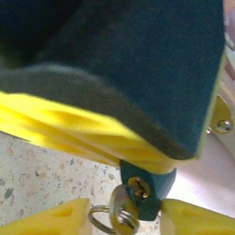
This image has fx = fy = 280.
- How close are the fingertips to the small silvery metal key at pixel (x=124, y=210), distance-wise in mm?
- 13mm.
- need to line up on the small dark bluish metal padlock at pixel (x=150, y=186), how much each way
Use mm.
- Right 8mm; up 13mm.
